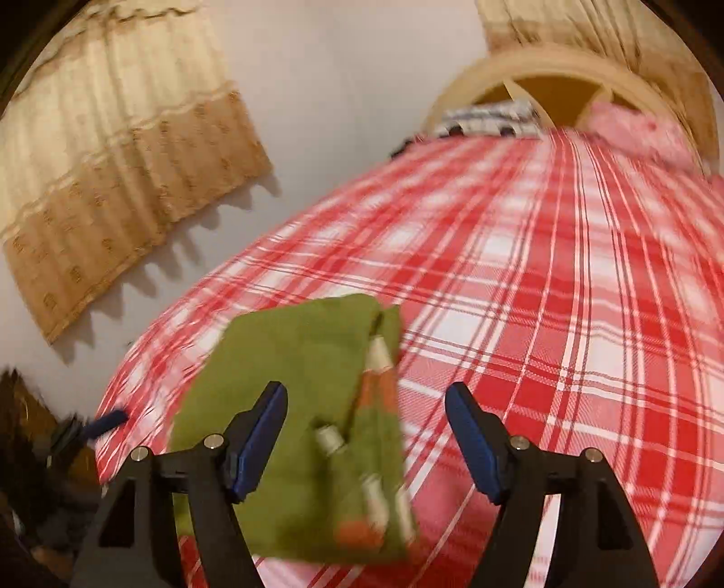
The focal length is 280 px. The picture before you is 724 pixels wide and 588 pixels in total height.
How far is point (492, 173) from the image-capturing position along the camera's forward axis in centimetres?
60.1

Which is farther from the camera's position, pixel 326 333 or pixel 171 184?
pixel 171 184

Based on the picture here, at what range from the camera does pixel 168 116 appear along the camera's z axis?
80.8 centimetres

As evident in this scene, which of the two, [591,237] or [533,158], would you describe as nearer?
[591,237]

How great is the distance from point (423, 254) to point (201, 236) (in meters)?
1.26

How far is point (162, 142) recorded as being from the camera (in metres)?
0.84

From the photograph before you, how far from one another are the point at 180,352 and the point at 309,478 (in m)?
0.36

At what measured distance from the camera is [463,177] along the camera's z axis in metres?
0.62

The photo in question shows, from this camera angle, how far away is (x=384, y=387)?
0.625ft

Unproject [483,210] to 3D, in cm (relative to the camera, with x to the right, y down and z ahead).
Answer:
(20.8, -17.7, 43.3)

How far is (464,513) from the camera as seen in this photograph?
136mm

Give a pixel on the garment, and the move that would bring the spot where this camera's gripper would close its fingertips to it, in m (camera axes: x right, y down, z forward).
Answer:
(302, 369), offset (-0.050, 0.009, 0.081)

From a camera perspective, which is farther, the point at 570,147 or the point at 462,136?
the point at 462,136

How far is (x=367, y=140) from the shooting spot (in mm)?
1886

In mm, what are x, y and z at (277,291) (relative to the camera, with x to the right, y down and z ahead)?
(-140, -32, 431)

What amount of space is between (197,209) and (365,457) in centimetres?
138.4

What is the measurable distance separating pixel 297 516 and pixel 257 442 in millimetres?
98

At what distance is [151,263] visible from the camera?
40.53 inches
